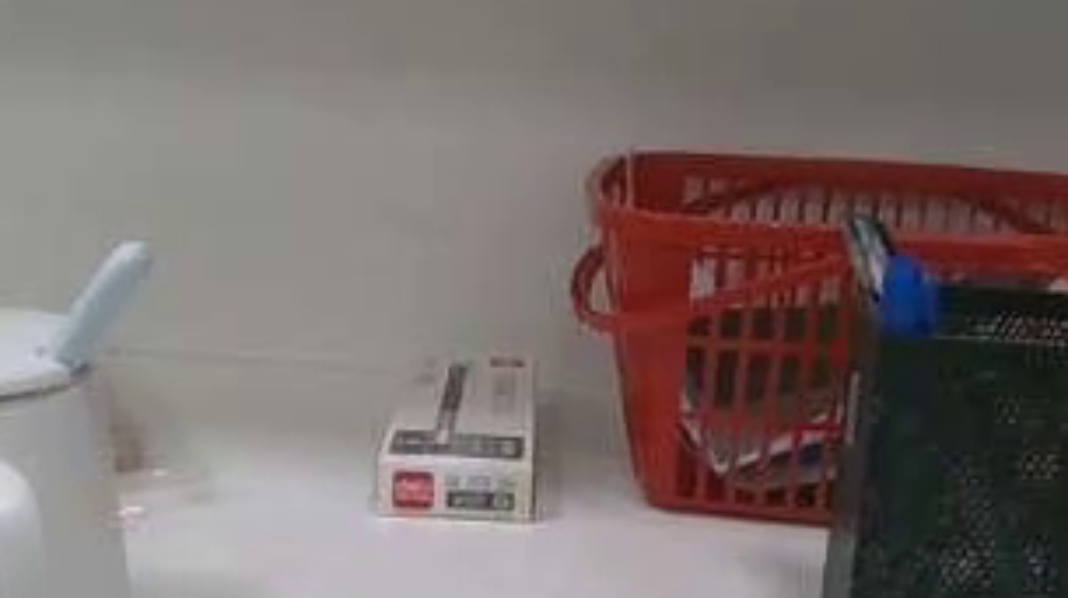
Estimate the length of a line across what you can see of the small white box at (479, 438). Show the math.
True span ≈ 5.6 cm
Endpoints: (386, 438), (534, 438)
Span in pixels = 534 - 386 = 148 px
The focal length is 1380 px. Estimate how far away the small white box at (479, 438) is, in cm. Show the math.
Distance = focal length × true span / span in pixels = 1380 × 5.6 / 148 = 52.2 cm
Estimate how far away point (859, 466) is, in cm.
37.1
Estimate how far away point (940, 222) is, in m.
0.622
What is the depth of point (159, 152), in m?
0.662
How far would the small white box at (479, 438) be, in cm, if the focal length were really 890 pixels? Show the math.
Distance = focal length × true span / span in pixels = 890 × 5.6 / 148 = 33.7 cm
